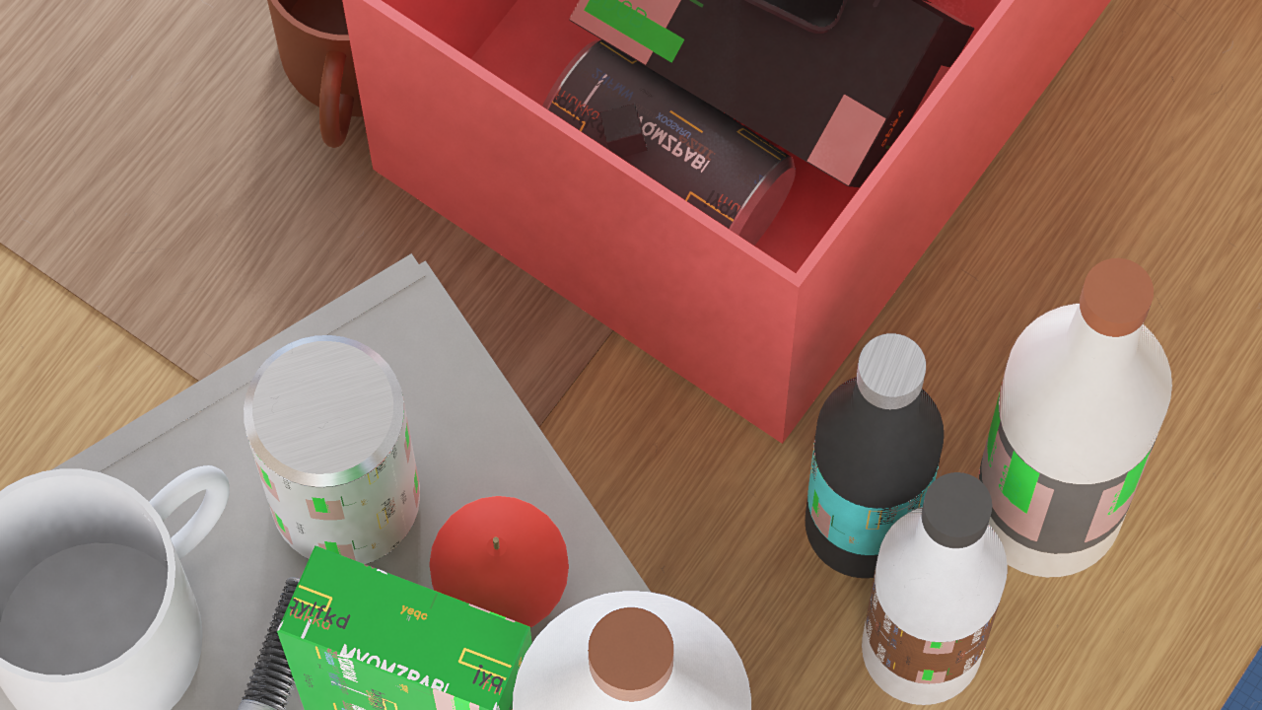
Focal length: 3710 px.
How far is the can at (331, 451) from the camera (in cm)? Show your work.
Real size: about 6.4 cm
Opposite edges: (257, 466), (409, 436)
Size in the image = sqrt((409 - 257)^2 + (466 - 436)^2) = 155 px
Depth = focal length * real size / size in the image = 3710 * 6.4 / 155 = 153.2 cm
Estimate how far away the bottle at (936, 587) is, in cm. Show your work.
Real size: about 5.8 cm
Opposite edges: (875, 572), (998, 603)
Size in the image = sqrt((998 - 875)^2 + (603 - 572)^2) = 127 px
Depth = focal length * real size / size in the image = 3710 * 5.8 / 127 = 169.4 cm
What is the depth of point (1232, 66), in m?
1.95
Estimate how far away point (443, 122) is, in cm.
179.8
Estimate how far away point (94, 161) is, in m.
1.94
